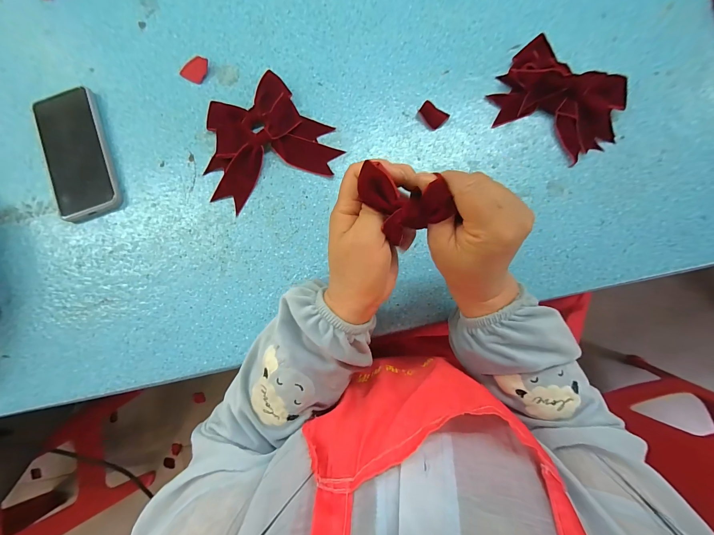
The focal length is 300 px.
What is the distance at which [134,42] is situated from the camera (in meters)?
0.40

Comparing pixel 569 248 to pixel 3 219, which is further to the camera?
pixel 3 219

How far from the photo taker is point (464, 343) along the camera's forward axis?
0.951 feet

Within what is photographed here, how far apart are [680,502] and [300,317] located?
0.30 m

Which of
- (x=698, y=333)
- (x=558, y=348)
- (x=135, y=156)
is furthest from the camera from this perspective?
(x=698, y=333)

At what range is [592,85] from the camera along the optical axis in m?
0.35

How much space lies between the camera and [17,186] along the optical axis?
387mm

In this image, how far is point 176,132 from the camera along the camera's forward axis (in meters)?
0.39

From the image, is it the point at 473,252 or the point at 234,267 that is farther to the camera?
the point at 234,267

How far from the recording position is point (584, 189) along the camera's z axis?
0.36 metres

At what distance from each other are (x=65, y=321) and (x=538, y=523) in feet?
1.68

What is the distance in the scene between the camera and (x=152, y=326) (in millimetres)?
370

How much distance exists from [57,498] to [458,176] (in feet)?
5.15

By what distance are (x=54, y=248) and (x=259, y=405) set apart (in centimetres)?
34.4

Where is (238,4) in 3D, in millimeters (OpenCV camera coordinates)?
(-156, -348, 402)

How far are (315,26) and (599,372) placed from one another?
4.289 ft

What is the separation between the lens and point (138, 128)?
390 mm

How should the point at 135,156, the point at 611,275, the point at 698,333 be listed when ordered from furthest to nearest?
the point at 698,333 > the point at 135,156 > the point at 611,275

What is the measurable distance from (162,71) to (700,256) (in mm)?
689

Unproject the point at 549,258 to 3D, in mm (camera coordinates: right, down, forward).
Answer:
(224, -11, 354)

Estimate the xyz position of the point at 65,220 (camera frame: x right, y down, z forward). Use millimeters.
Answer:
(-364, -59, 380)

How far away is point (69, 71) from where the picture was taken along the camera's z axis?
39.8 cm
